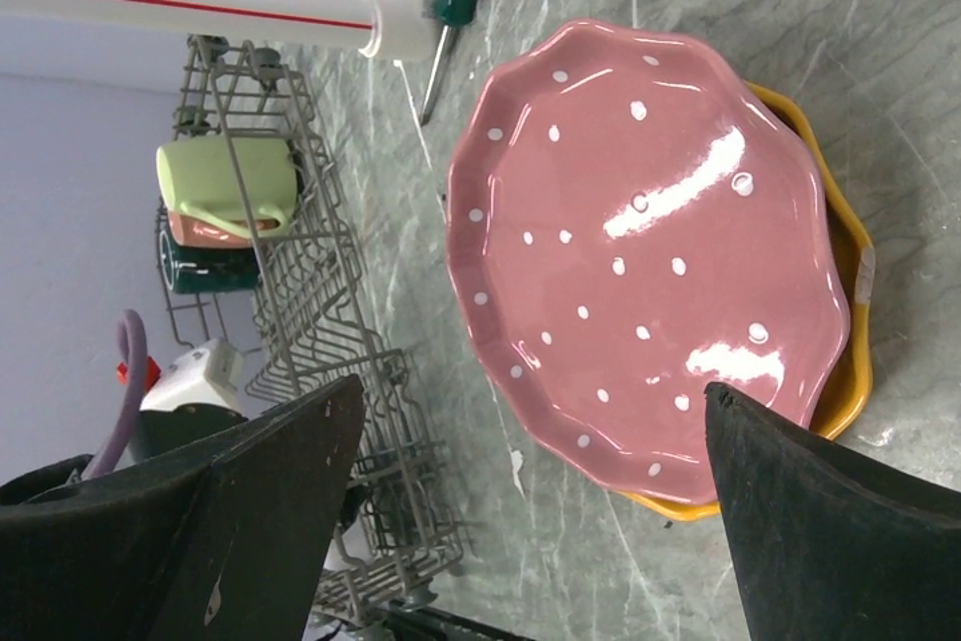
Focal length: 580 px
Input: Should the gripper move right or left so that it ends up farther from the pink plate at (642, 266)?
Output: left
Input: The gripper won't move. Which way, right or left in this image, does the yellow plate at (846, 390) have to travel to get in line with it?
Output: left
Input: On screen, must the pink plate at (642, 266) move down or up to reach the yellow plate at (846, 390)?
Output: down
